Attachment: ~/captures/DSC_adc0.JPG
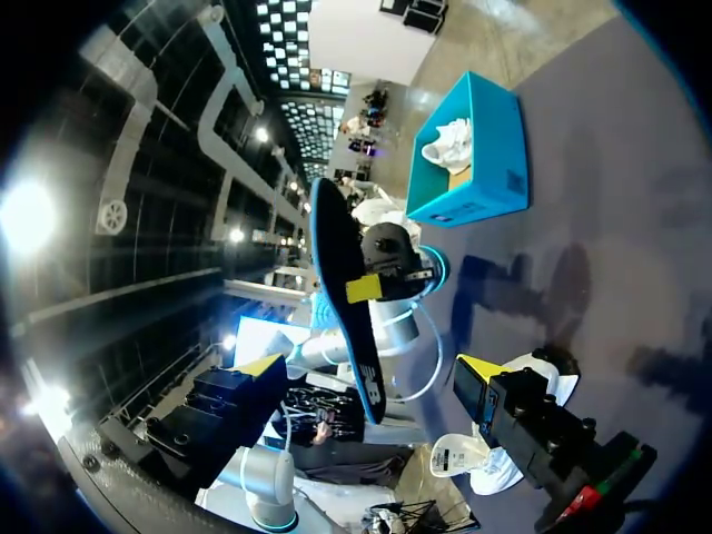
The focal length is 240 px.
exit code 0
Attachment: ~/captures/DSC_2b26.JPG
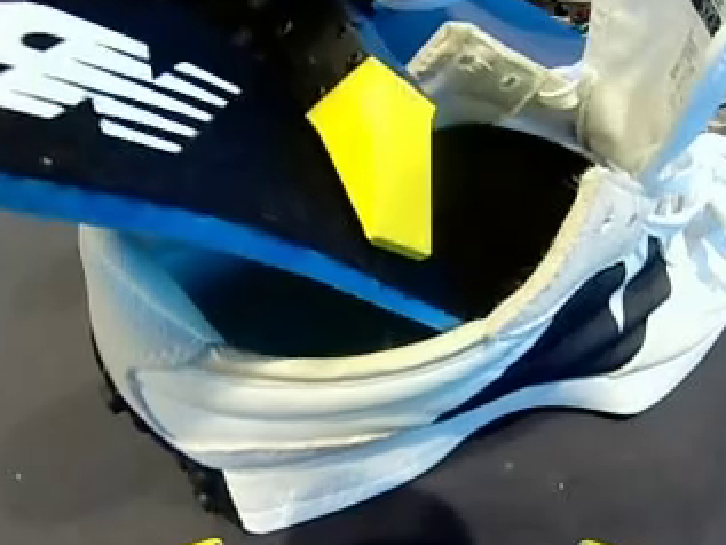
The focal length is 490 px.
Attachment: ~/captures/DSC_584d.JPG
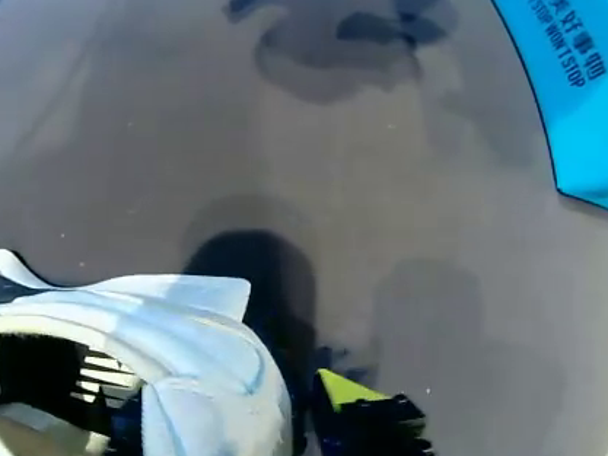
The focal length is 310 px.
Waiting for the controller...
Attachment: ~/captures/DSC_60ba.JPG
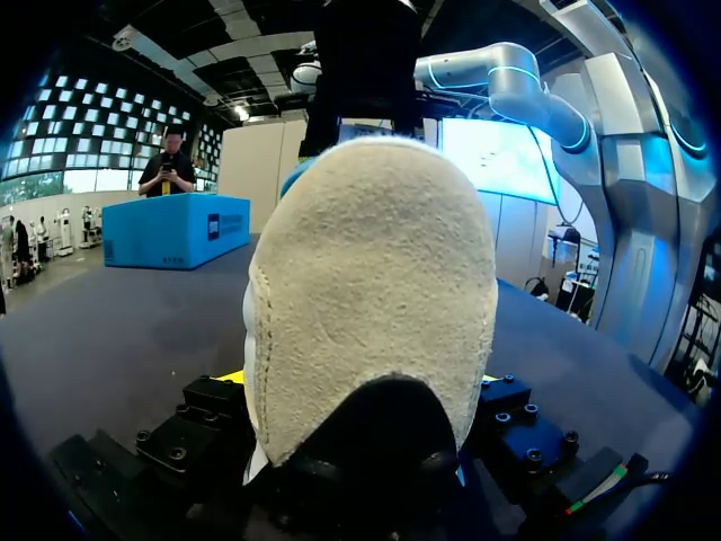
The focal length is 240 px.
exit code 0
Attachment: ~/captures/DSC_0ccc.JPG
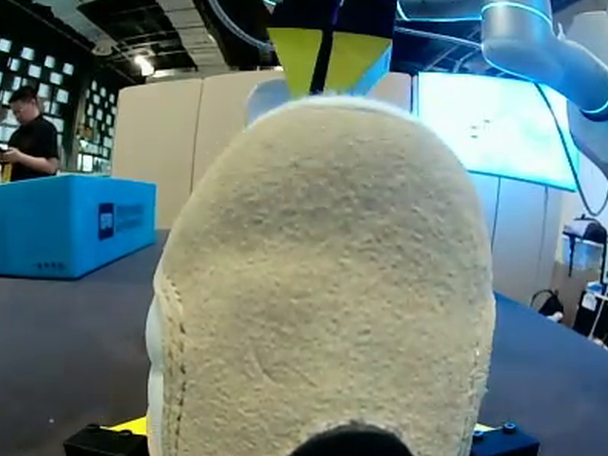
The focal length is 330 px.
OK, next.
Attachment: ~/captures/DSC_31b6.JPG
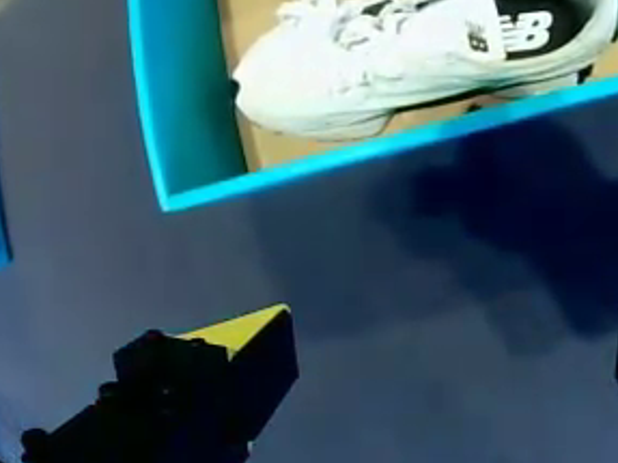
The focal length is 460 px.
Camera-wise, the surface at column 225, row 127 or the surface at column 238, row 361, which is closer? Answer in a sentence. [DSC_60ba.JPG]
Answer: The nearer one is the surface at column 238, row 361.
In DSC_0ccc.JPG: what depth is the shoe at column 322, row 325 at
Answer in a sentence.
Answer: I'd say 0.05 m.
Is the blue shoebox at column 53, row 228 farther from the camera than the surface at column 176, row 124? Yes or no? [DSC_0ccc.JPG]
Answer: no
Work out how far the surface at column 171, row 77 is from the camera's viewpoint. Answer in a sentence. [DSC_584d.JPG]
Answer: That's 0.16 m.
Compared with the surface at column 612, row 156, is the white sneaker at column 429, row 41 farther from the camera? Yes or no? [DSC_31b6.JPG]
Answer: no
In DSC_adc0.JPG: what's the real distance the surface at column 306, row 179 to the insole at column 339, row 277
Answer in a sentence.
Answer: I get 8.09 m.
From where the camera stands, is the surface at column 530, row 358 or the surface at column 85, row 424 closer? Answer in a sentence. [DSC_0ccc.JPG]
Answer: The surface at column 85, row 424 is nearer the lens.
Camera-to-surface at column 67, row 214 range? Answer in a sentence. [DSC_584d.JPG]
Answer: Its depth is about 0.14 m.
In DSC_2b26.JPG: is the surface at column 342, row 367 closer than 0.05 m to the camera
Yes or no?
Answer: no
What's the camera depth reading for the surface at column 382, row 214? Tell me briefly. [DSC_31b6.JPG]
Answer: About 0.38 m.
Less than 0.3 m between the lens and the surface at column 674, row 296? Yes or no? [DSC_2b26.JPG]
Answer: yes
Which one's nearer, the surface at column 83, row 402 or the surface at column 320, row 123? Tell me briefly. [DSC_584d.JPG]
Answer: The surface at column 83, row 402, I think.
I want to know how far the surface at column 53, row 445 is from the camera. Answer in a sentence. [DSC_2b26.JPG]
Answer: The camera is 0.18 m from the surface at column 53, row 445.
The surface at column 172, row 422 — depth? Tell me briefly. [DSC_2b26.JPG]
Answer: 0.11 m or so.
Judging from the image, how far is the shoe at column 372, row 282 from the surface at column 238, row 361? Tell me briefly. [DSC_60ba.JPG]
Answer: Somewhere around 0.15 m.
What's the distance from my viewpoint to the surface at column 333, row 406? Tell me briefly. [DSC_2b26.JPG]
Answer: 0.10 m or so.
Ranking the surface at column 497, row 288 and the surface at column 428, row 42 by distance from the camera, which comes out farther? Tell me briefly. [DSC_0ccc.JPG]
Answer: The surface at column 428, row 42, I'd say.
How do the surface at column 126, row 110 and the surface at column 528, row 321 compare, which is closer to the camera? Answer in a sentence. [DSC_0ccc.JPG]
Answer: The surface at column 528, row 321 is closest.
